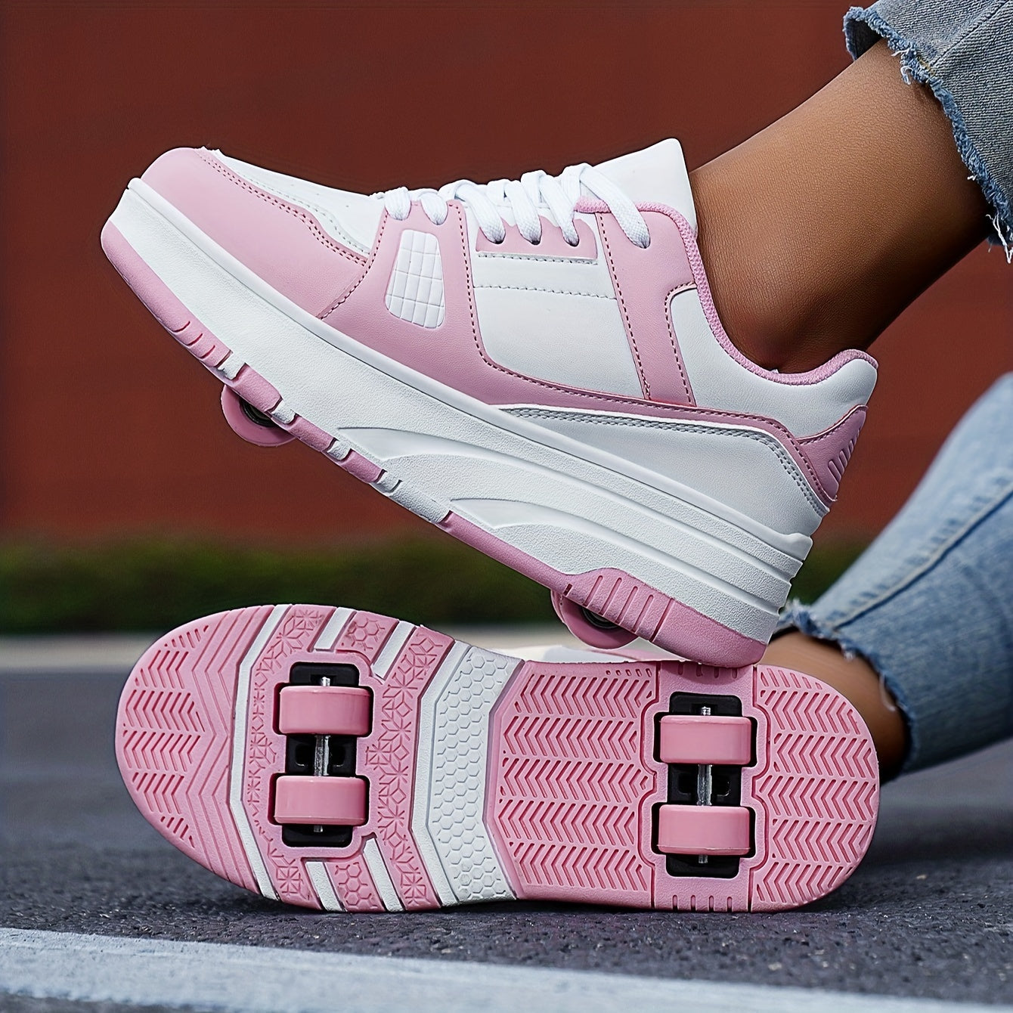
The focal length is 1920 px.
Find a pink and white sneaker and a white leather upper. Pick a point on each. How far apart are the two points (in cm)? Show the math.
Pink and white sneaker: at (515, 377), depth ≈ 64.4 cm
White leather upper: at (584, 306), depth ≈ 64.6 cm
Gap in the image plane ≈ 3.3 cm
Depth gap = 64.6 - 64.4 = 0.2 cm
Straight-line distance = √(gap in the image plane² + depth gap²) = √(3.3² + 0.2²) = 3.3 cm
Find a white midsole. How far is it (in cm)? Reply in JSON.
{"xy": [471, 444], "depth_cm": 64.5}
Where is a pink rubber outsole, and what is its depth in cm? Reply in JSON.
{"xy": [530, 751], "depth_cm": 64.8}
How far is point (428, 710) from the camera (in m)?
0.648
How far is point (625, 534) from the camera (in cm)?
64.4
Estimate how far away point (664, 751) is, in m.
0.642
